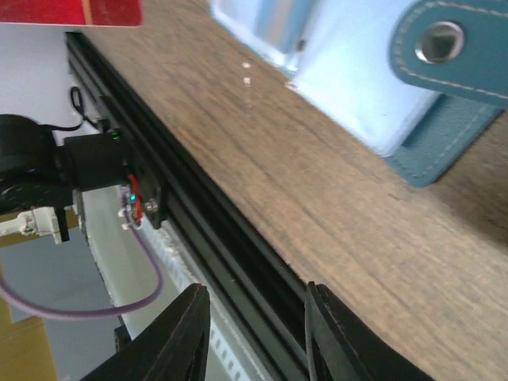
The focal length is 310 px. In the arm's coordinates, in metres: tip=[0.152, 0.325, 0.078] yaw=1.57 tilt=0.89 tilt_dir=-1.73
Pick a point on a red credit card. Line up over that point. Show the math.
Red credit card: pixel (115, 17)
Spot straight below the gripper: (379, 237)
Offset right in the image ≈ -0.063 m
Offset up in the image ≈ 0.087 m
Image right, in the arm's axes = (cos(yaw), sin(yaw)) = (cos(1.57), sin(1.57)) = (0.001, 1.000)
Image up, in the arm's axes = (-sin(yaw), cos(yaw)) = (-1.000, 0.001)
Move = offset right × image right + offset up × image up = -0.063 × (0.001, 1.000) + 0.087 × (-1.000, 0.001) = (-0.087, -0.063) m
Goal = tip + move = (0.152, 0.325) + (-0.087, -0.063) = (0.065, 0.262) m
Length of the move = √((-0.087)² + (-0.063)²) = 0.107 m
Lined up before the move (within 0.02 m)? 0.107 ≥ 0.02, so no
